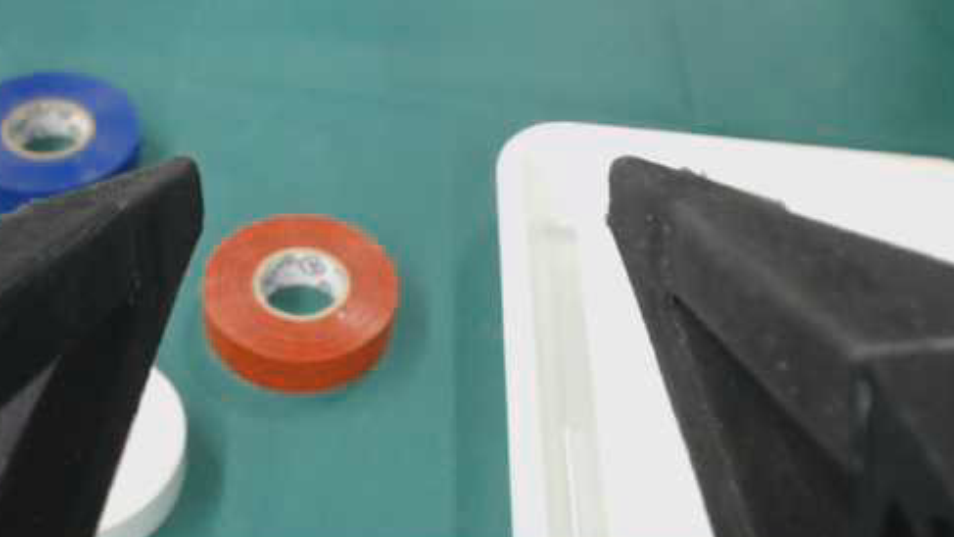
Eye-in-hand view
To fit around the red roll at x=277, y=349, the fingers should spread 2.7 inches.
